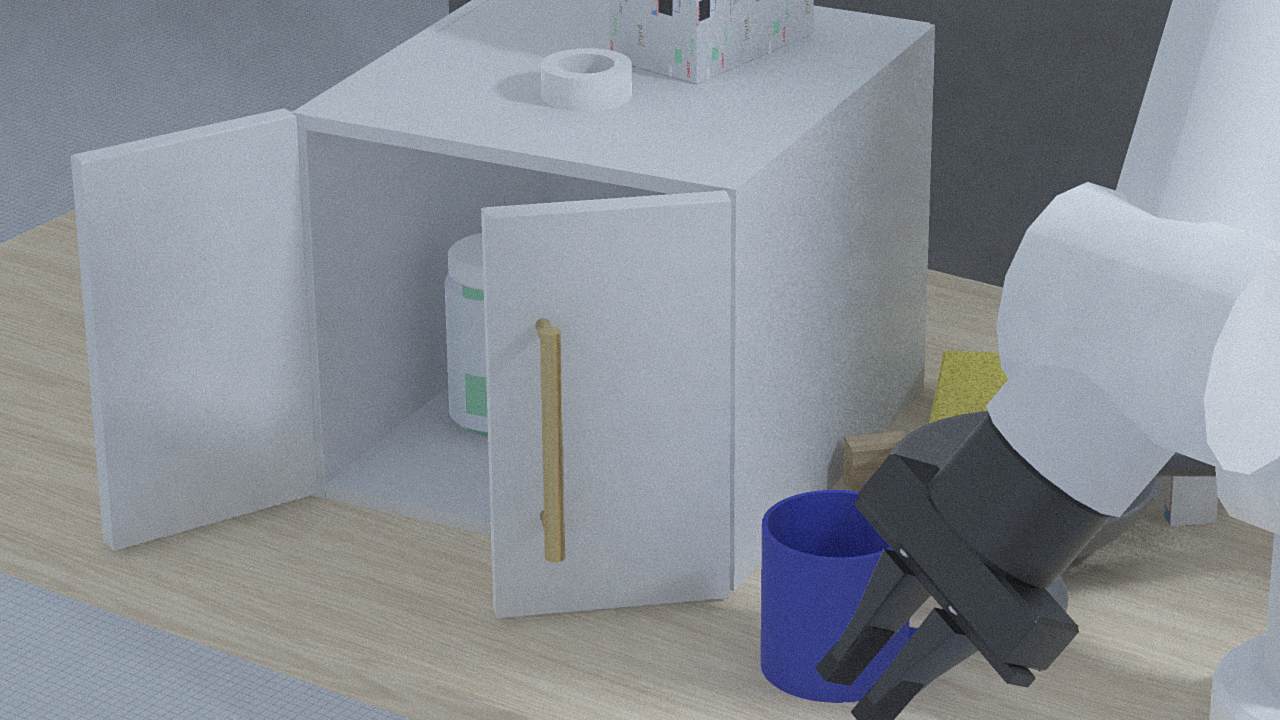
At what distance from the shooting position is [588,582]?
72.31 inches

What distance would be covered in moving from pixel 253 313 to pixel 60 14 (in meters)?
3.363

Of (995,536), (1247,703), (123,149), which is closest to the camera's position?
(995,536)

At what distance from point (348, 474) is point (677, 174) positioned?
1.046ft

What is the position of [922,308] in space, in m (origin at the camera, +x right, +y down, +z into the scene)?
(0.173, -0.032, 2.069)

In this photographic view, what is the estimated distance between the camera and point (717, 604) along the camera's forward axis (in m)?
1.854

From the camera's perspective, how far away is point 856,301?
196.1 cm

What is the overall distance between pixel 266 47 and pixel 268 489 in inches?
123.29

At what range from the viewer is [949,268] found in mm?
2534

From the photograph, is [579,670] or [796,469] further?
[796,469]

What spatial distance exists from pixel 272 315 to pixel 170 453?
97 mm

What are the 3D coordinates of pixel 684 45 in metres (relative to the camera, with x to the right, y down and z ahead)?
(0.025, -0.178, 1.906)

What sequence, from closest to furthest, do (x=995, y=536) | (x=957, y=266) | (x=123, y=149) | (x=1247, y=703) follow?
(x=995, y=536), (x=1247, y=703), (x=123, y=149), (x=957, y=266)

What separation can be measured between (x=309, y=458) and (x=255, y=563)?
0.282 feet

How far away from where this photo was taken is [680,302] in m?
1.775

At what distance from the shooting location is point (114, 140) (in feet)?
15.347

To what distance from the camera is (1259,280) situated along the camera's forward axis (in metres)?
1.273

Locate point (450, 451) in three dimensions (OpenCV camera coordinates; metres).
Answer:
(-0.113, 0.055, 2.008)

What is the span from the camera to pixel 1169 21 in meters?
1.375

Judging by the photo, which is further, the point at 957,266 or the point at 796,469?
the point at 957,266

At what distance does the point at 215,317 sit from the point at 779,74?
0.349 metres

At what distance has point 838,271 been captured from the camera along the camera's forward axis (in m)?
1.926
